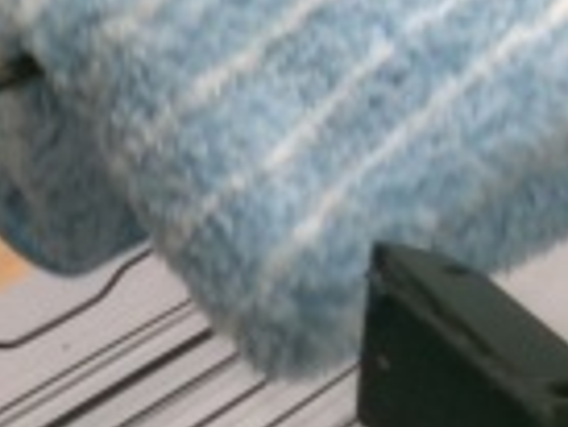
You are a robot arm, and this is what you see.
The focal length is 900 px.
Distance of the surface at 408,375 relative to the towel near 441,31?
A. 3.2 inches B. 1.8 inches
A
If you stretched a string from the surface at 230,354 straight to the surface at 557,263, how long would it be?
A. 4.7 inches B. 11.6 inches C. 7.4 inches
C
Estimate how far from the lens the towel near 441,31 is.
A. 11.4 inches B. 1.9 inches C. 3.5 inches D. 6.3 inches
D
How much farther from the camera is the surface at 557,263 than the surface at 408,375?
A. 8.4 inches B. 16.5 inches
B
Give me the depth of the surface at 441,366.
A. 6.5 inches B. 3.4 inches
B
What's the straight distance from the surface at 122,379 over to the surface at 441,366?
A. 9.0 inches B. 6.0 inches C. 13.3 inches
C
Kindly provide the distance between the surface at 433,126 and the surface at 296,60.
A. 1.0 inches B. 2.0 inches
A
